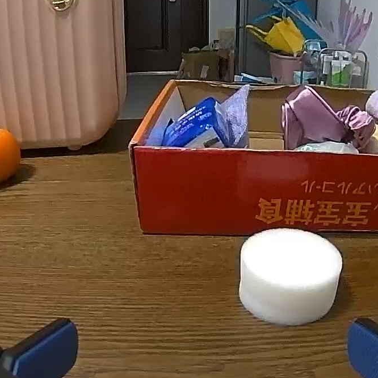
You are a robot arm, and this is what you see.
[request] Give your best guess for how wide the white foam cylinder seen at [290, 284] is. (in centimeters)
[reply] approx. 5.6 centimeters
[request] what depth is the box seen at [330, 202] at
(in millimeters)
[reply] approx. 298 millimeters
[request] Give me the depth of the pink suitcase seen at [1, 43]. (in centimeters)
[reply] approx. 38.6 centimeters
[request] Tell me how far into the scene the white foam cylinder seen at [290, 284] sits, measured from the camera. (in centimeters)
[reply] approx. 22.3 centimeters
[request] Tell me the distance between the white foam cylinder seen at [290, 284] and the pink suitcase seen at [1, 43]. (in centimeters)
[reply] approx. 38.5 centimeters
